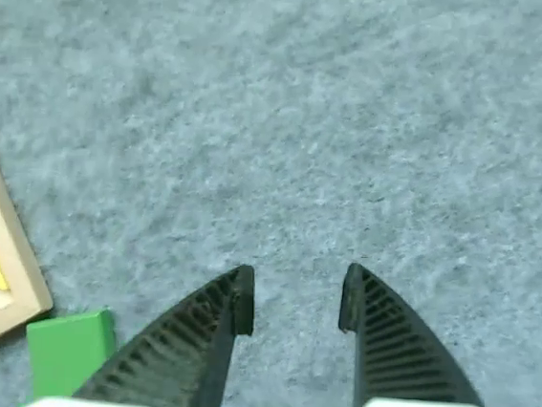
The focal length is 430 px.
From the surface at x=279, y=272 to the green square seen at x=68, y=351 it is 9.0 cm.
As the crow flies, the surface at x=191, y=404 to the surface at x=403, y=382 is 4.0 cm.
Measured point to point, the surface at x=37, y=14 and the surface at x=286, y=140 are 12.5 cm apart.
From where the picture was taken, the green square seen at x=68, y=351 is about 17.6 cm away.
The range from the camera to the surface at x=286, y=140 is 17.1 cm.
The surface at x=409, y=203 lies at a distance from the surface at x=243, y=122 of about 7.3 cm.
